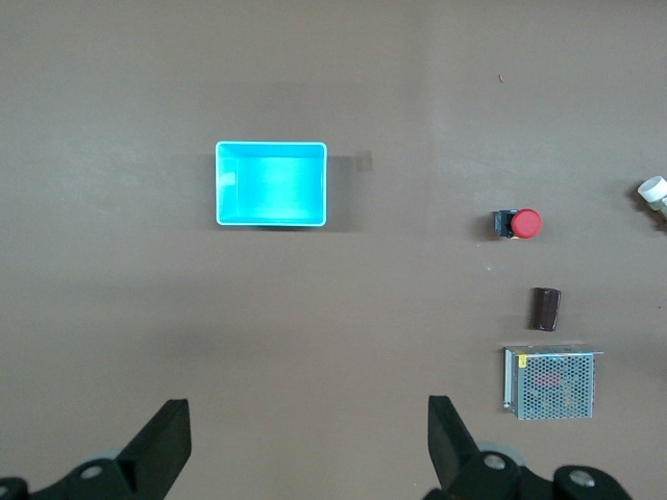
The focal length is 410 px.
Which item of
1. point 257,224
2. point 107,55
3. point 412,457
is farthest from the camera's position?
point 412,457

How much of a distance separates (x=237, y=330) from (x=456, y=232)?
0.36 metres

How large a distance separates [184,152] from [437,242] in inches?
15.48

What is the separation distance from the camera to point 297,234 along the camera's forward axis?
600 mm

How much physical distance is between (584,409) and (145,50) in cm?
82.8

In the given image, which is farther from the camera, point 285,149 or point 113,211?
point 113,211

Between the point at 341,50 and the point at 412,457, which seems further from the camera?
the point at 412,457

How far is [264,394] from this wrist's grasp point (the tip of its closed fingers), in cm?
49.8

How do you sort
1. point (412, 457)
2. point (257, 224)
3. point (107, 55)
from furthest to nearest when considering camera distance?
point (412, 457) → point (107, 55) → point (257, 224)

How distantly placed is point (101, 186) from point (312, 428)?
1.598ft

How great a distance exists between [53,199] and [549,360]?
0.77 meters

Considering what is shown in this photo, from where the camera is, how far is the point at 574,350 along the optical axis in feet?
1.96

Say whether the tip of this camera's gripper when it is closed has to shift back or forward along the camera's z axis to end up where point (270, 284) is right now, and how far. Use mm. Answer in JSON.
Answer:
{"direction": "forward", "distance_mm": 444}

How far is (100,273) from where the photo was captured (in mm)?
609

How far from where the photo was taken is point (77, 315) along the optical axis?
617 millimetres

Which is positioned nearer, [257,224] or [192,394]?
[257,224]

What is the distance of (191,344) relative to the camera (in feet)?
2.03

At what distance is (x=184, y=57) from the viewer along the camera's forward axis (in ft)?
1.88

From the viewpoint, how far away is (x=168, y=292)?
24.05 inches

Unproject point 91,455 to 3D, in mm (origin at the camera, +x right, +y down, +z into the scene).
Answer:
(-394, 323, 642)

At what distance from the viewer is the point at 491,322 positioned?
61.0cm

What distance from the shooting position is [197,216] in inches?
23.55

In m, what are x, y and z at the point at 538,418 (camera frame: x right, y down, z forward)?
(0.299, 0.244, 0.595)

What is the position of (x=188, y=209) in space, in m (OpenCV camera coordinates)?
(-0.220, -0.066, 0.597)

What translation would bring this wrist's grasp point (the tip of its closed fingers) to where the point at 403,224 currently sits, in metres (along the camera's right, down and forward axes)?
(0.109, -0.107, 0.432)

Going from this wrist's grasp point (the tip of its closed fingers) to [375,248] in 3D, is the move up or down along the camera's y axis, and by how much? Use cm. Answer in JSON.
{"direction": "up", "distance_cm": 7.1}

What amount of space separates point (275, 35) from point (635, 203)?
57.6cm
